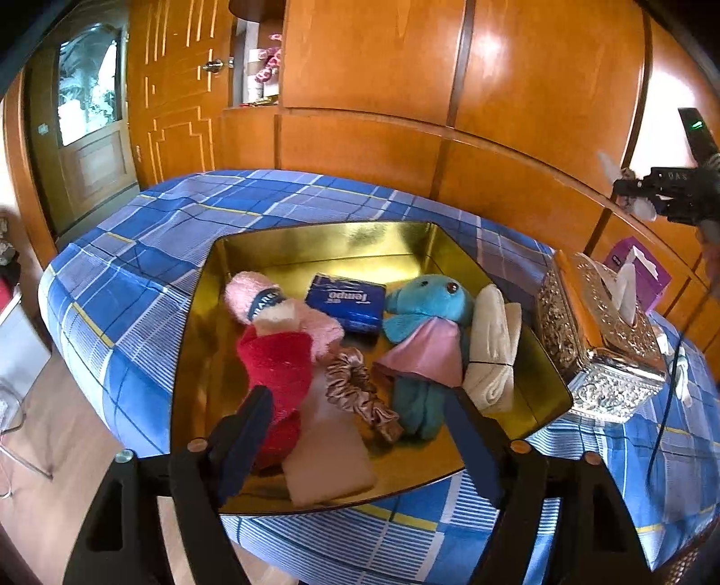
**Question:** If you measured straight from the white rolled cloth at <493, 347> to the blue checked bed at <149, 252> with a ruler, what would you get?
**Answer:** 0.466 metres

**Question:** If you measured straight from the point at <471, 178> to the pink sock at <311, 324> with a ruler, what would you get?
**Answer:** 0.473 metres

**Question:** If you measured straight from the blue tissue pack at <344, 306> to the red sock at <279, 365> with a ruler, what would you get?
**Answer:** 0.102 metres

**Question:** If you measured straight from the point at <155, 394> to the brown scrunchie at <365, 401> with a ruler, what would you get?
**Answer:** 0.188 metres

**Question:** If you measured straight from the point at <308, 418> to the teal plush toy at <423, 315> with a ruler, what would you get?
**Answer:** 0.124 metres

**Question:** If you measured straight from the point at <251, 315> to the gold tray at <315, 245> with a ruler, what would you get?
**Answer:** 0.138 metres

